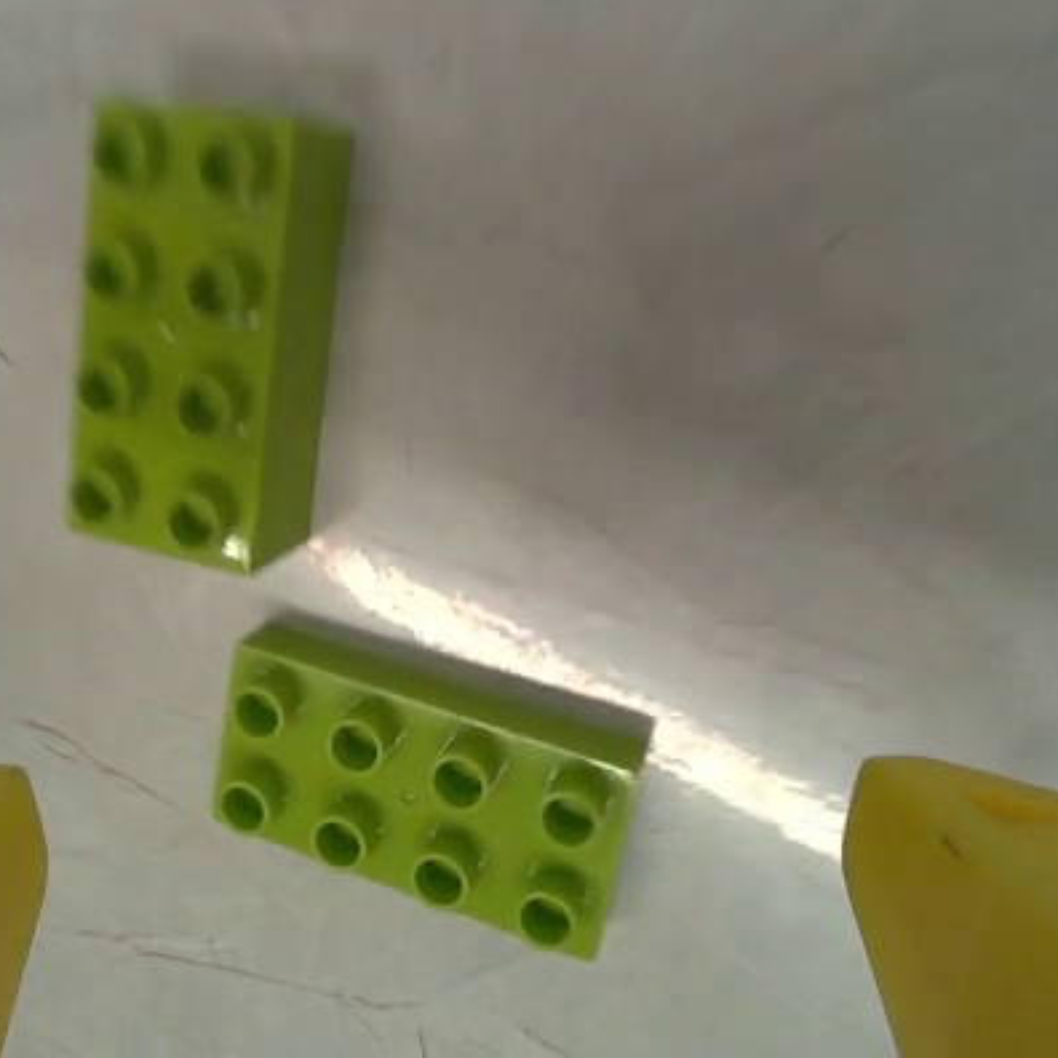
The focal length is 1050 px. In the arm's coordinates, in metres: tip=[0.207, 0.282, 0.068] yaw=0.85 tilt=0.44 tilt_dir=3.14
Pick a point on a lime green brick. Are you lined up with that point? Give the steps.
Lime green brick: at (217, 204)
Where the gripper would land: (566, 608)
Gap right in the image ≈ -0.042 m
Gap up in the image ≈ 0.057 m
Image right, in the arm's axes = (cos(yaw), sin(yaw)) = (cos(0.85), sin(0.85)) = (0.660, 0.751)
Image up, in the arm's axes = (-sin(yaw), cos(yaw)) = (-0.751, 0.660)
Move = gap right · image right + gap up · image up = -0.042 · (0.660, 0.751) + 0.057 · (-0.751, 0.660) = (-0.071, 0.006) m
Goal = tip + move = (0.207, 0.282) + (-0.071, 0.006) = (0.136, 0.288) m
Length of the move = √((-0.071)² + 0.006²) = 0.071 m
Lined up (within 0.02 m)? 0.071 ≥ 0.02, so no
